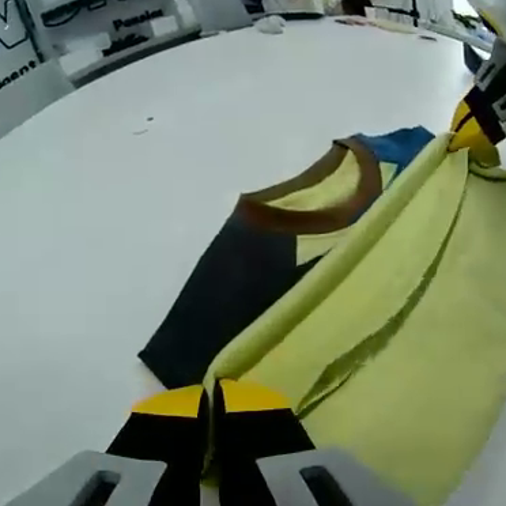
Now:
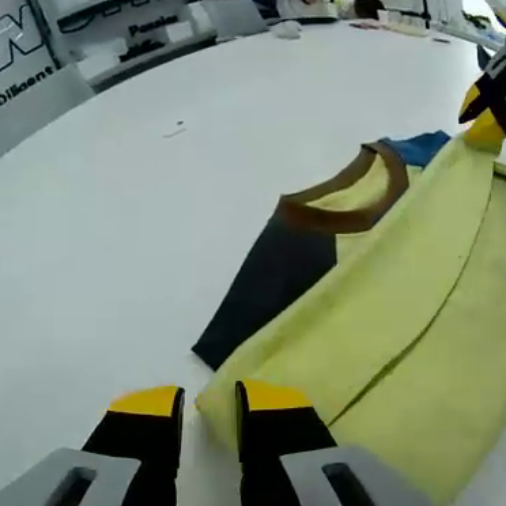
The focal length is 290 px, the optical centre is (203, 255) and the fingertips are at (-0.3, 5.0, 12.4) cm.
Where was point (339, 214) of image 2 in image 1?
[302, 213]
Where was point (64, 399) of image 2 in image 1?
[31, 400]
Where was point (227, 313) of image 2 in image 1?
[179, 317]
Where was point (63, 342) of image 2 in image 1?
[29, 342]
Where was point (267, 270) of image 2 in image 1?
[223, 271]
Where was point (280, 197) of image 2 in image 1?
[240, 196]
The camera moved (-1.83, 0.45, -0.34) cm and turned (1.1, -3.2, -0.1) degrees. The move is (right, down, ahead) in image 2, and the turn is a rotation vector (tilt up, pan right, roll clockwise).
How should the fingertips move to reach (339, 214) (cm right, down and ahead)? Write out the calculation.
In image 1: (302, 213)
Lens distortion: too large to triangulate
Depth ≈ 18.7 cm
Right of the camera ≈ 9.6 cm
Down from the camera ≈ -2.9 cm
Offset = (right, down, depth) − fingertips = (9.6, -2.9, 18.7) − (-0.3, 5.0, 12.4) = (9.9, -7.9, 6.3) cm
Between the fingers? no
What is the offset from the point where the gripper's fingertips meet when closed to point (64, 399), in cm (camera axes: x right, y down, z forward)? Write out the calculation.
In image 1: (31, 400)
Lens distortion: too large to triangulate
Depth ≈ 15.7 cm
Right of the camera ≈ -9.1 cm
Down from the camera ≈ 9.4 cm
Offset = (right, down, depth) − fingertips = (-9.1, 9.4, 15.7) − (-0.3, 5.0, 12.4) = (-8.8, 4.4, 3.3) cm
Between the fingers? no
